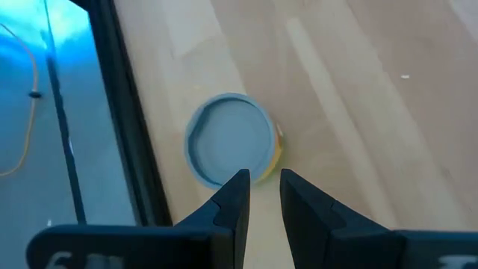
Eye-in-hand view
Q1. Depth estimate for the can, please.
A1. about 6.4 in

